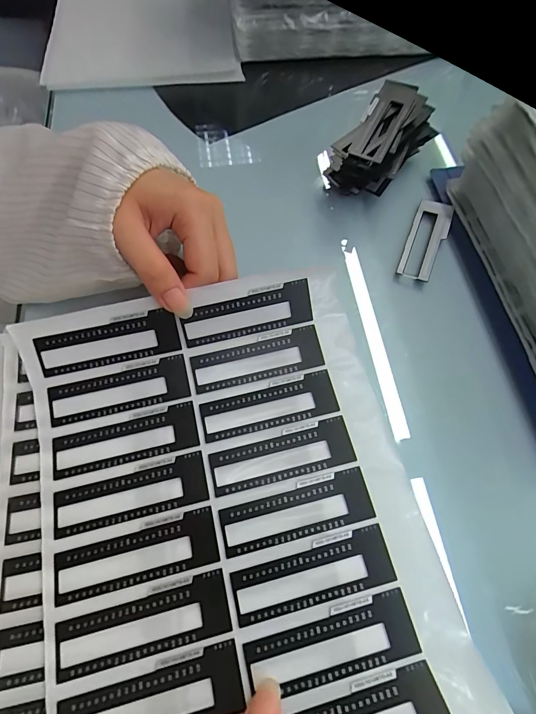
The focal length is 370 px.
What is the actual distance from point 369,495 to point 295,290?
13.5 cm

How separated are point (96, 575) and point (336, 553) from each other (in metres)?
0.130

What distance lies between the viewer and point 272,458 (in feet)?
0.736

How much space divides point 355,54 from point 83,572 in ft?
1.733

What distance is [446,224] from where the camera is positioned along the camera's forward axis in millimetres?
311

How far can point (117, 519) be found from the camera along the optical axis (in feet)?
0.692

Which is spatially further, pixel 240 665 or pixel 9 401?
pixel 9 401

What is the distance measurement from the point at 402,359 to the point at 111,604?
23.9 centimetres

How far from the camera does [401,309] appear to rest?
293 millimetres

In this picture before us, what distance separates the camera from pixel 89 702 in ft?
0.584

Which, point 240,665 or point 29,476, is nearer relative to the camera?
point 240,665

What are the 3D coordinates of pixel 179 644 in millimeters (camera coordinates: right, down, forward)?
(-45, 145, 188)

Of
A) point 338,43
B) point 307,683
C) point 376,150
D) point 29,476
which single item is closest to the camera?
point 307,683

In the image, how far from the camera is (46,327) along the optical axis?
0.750 feet

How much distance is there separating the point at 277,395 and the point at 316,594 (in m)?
0.112

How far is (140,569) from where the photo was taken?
201 millimetres

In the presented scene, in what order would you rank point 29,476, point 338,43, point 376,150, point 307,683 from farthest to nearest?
point 338,43, point 376,150, point 29,476, point 307,683

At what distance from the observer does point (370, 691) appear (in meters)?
0.178

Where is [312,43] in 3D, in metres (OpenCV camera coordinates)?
(0.046, -0.321, 0.380)

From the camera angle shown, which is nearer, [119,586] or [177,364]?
[119,586]

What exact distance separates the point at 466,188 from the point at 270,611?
0.341 m

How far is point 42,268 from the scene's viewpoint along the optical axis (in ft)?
0.803

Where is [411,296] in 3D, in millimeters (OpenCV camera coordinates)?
(114, -48, 295)
